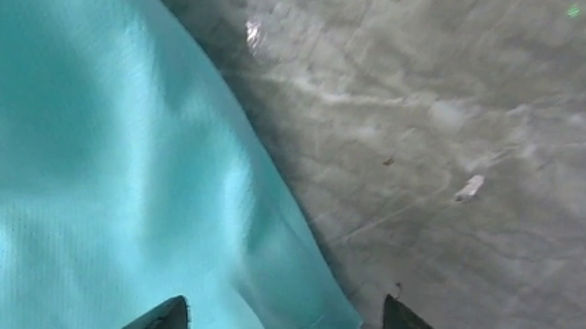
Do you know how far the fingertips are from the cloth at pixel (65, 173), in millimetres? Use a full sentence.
The distance separating the cloth from the fingertips is 70 mm.
